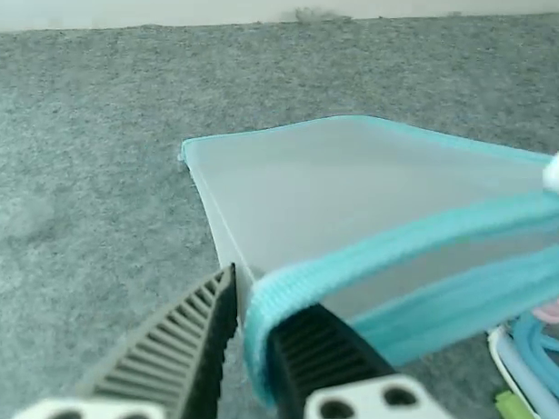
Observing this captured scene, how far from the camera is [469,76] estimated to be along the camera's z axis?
11.84 inches

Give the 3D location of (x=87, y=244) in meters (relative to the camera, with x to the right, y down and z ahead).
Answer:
(-0.110, 0.020, 0.237)

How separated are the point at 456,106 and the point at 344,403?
0.260 metres

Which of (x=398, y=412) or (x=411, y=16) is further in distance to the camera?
(x=411, y=16)

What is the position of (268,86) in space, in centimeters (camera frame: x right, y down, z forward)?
(-0.8, -9.1, 30.4)

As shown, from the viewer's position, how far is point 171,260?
0.749 feet

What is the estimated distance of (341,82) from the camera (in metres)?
0.303

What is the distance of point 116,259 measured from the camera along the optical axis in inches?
9.08

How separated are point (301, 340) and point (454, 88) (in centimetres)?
25.8

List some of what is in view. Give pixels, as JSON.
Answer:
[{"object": "translucent soft pouch", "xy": [354, 180]}]

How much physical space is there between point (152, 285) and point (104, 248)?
3.9 centimetres

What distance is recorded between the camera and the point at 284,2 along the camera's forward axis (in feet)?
1.166

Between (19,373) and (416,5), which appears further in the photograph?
(416,5)

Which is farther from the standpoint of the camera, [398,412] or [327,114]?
[327,114]

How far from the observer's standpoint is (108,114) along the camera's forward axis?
295 millimetres

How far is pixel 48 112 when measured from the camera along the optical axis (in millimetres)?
296

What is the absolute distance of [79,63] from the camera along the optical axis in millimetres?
330

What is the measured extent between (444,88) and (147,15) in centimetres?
25.8
